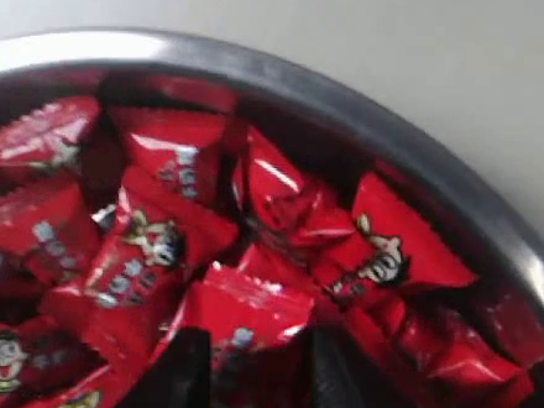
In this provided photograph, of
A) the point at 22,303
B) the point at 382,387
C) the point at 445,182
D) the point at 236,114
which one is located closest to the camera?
the point at 382,387

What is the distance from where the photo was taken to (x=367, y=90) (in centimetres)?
15.4

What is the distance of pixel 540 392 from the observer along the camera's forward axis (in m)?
0.126

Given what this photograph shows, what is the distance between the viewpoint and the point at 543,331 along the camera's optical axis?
113 millimetres

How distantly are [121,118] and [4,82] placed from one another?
0.026 metres

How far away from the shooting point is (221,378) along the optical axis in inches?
5.07

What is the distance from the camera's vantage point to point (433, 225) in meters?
0.123

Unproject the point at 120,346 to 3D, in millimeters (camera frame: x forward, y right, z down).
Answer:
(146, -36, 34)

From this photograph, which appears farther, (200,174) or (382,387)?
(200,174)

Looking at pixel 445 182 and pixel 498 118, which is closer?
pixel 445 182

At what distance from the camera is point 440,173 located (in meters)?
0.114

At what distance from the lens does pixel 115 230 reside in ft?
0.470

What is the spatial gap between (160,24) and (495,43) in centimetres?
8.7

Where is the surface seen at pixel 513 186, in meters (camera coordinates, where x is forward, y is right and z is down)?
(0.147, 0.058, -0.004)

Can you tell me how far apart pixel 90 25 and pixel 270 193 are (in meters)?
0.078

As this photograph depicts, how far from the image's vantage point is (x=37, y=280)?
0.158 m

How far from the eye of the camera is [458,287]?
13.2cm

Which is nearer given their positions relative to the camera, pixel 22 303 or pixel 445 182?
pixel 445 182

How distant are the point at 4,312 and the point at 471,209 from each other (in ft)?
0.377

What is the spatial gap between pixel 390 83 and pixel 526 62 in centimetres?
3.2

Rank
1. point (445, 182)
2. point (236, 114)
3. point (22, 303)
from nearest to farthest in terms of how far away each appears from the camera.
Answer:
1. point (445, 182)
2. point (236, 114)
3. point (22, 303)

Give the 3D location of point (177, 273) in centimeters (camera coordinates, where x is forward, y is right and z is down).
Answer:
(14.4, -2.2, 1.7)

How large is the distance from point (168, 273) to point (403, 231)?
2.16 inches
